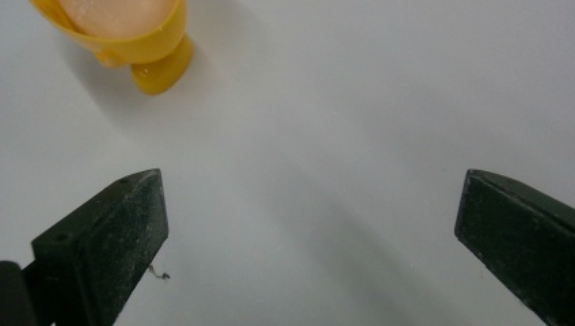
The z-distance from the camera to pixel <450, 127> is 16.2 cm.
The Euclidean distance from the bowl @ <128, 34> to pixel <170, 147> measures 6.5 cm.
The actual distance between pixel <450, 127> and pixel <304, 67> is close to 9.4 cm.
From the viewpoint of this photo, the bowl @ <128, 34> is 15.7 cm away.
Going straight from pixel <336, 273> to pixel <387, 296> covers 2.4 cm.
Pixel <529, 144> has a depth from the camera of 15.3 cm.
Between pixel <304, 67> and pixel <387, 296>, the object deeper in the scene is pixel <304, 67>.
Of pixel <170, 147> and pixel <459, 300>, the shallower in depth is pixel <459, 300>.
